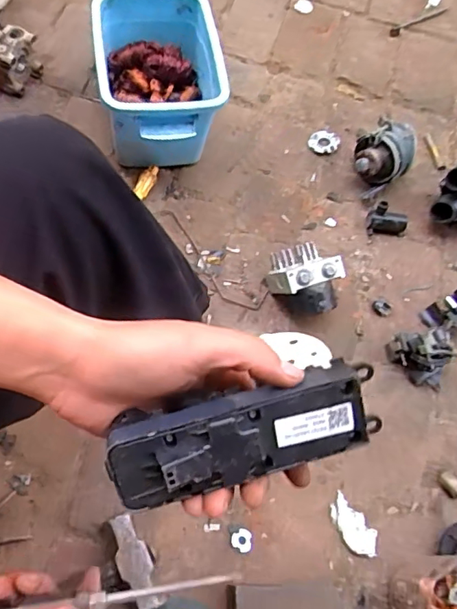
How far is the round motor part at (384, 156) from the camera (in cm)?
88.7
